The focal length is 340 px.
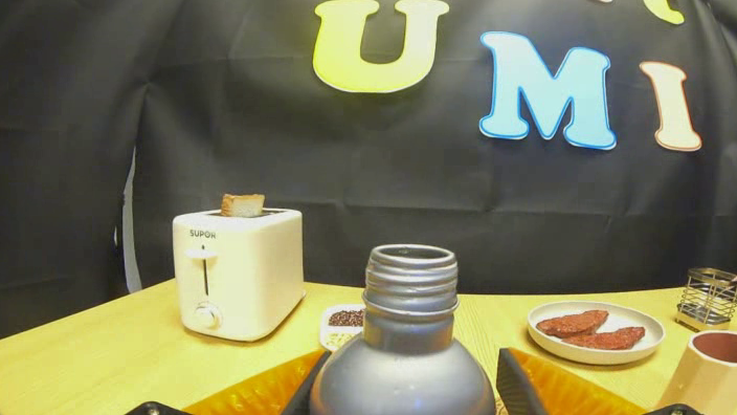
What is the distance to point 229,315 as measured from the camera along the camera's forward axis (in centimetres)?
33.8

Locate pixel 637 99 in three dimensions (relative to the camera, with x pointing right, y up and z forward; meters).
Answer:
(0.670, 0.336, 0.640)

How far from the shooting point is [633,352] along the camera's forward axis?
0.840 feet

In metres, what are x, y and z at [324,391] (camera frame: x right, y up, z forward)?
(-0.017, -0.069, 0.098)

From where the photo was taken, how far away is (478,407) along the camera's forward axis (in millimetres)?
88

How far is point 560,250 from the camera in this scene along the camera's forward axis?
2.117ft

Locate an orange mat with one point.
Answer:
[578, 401]

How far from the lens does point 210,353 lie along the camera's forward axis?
31.1cm

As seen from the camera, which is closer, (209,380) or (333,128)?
(209,380)

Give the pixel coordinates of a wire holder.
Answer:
(707,298)

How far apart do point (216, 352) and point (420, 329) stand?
31.7cm

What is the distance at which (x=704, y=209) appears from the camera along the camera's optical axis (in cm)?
61.2

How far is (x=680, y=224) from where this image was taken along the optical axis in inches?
24.35

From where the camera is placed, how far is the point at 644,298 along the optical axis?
49.4 centimetres

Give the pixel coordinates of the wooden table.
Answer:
(86,376)

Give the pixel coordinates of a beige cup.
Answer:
(719, 376)

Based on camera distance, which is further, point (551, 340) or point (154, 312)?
point (154, 312)

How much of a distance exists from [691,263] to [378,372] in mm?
1013

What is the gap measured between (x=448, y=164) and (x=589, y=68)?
478mm

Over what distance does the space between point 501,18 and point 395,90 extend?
1.184 ft

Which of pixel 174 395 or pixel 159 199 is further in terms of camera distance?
pixel 159 199

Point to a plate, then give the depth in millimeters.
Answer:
(598, 351), 273 millimeters

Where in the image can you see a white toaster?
[240, 272]
